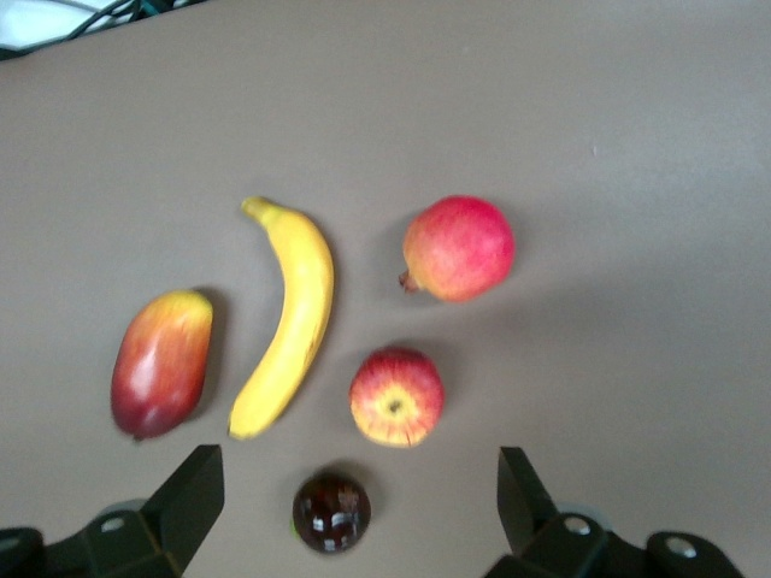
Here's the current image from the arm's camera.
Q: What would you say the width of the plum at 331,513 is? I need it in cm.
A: Around 5.7cm across.
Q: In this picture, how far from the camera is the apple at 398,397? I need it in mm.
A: Approximately 323mm.
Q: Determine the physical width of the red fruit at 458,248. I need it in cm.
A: The red fruit at 458,248: about 7.8cm.
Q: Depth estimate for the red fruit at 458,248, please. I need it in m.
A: 0.304m or so.
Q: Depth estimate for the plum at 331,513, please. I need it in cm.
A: About 34.3cm from the camera.
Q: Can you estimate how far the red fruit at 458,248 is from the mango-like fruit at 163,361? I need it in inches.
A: That's roughly 8.9in.
